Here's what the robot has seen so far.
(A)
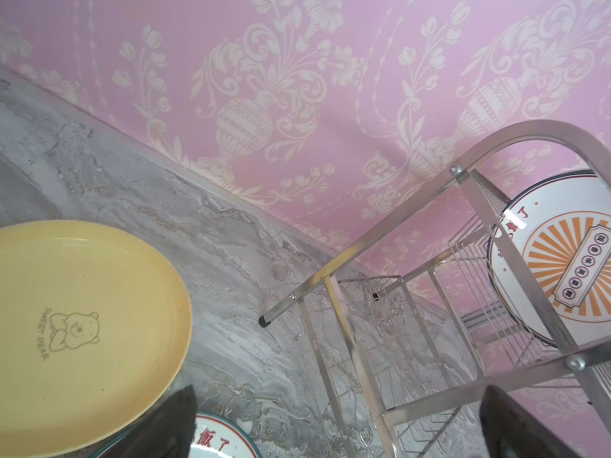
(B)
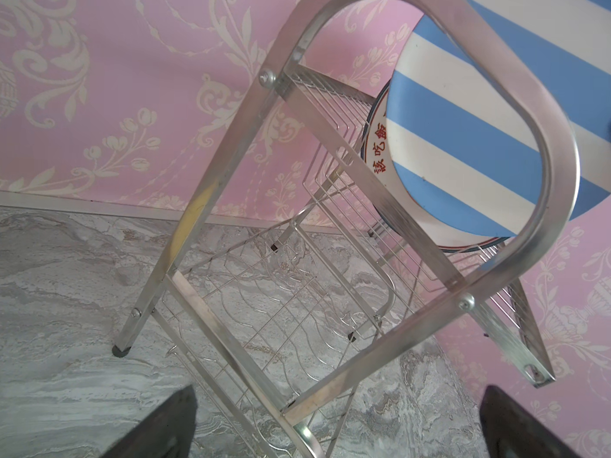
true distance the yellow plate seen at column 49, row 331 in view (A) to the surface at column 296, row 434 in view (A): 288 mm
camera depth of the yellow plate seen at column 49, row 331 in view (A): 295 mm
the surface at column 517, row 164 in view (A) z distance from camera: 511 mm
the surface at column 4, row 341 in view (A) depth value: 275 mm
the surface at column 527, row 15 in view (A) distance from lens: 356 mm
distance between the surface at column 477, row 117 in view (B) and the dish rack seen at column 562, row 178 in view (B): 154 mm
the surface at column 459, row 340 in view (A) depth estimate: 817 mm
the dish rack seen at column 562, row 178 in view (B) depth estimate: 116 mm
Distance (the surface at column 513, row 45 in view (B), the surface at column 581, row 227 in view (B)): 643 mm
